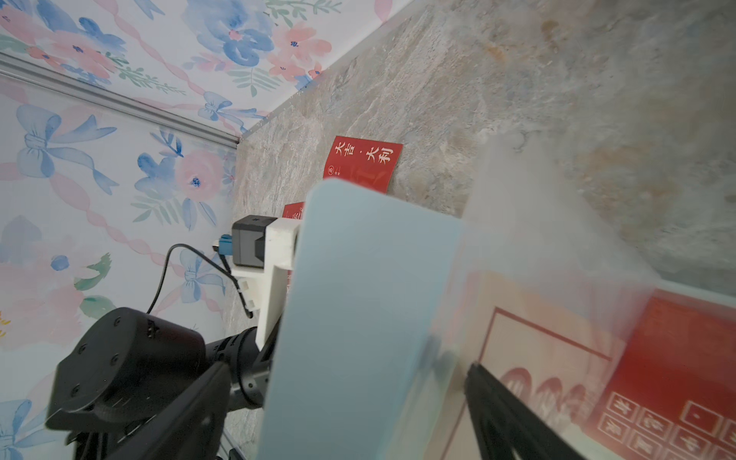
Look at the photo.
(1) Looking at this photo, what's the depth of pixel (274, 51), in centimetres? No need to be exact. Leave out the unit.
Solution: 47
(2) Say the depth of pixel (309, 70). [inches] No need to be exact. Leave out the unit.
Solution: 20
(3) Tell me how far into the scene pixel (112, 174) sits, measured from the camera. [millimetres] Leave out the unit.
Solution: 627
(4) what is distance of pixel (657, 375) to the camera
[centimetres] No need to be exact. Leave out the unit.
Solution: 16
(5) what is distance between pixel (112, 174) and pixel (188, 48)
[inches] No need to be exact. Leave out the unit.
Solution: 15
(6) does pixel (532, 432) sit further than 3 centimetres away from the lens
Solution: Yep.
